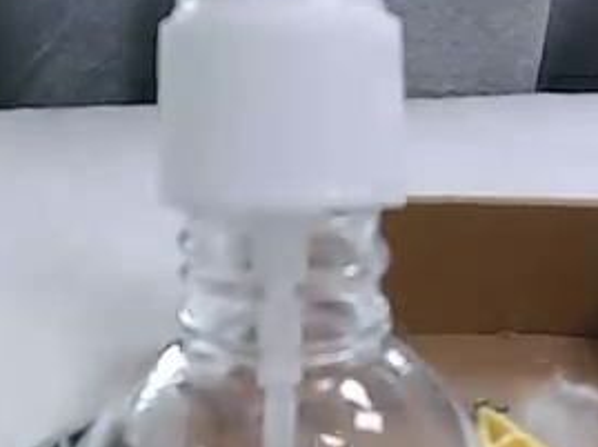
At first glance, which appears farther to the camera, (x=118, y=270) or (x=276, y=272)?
(x=118, y=270)

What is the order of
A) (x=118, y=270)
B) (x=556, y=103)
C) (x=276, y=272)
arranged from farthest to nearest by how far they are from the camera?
(x=556, y=103) → (x=118, y=270) → (x=276, y=272)

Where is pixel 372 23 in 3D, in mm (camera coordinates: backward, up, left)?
(-91, 18, -6)

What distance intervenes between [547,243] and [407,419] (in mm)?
229

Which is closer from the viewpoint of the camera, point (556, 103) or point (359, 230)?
point (359, 230)

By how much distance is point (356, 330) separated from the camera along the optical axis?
100 millimetres

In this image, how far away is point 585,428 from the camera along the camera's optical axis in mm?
301

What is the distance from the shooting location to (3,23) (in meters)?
0.500

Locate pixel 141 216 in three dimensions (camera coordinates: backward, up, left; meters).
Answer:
(-0.389, 0.003, 0.062)

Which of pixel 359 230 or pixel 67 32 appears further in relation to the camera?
pixel 67 32

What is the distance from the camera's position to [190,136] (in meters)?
0.089

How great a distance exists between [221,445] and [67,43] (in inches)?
16.92

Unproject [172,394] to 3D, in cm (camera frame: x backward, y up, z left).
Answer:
(-10.2, -1.8, 1.3)

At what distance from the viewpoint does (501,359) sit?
1.072ft

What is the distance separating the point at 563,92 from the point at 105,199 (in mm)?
258

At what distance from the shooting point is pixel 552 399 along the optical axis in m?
0.312

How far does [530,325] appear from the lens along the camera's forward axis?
337 mm

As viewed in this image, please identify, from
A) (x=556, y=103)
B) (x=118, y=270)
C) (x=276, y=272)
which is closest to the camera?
(x=276, y=272)

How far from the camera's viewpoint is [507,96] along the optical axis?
19.24 inches

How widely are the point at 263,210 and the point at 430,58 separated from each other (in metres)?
0.403

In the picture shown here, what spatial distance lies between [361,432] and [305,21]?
0.040 metres

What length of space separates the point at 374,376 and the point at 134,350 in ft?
0.763

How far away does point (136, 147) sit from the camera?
0.434m
